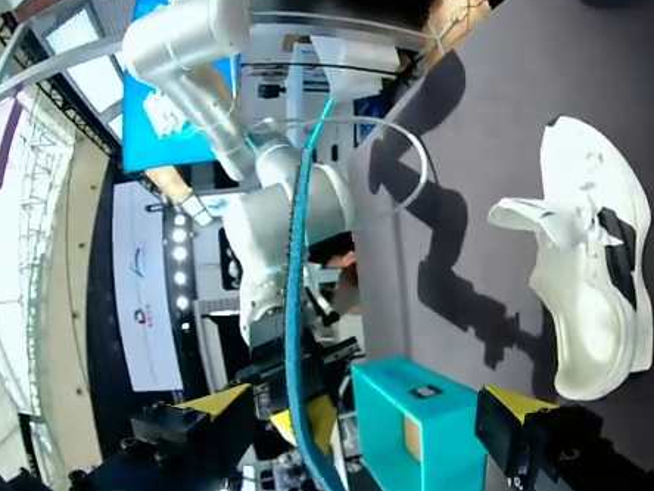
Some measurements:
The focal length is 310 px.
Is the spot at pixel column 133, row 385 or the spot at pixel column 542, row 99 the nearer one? spot at pixel column 542, row 99
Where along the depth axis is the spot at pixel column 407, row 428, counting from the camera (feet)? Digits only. 2.4
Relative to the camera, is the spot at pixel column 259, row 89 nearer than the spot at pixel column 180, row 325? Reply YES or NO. YES
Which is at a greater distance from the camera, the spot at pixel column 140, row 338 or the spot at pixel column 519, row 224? spot at pixel column 140, row 338
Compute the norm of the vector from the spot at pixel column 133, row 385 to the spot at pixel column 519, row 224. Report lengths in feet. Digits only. 22.9
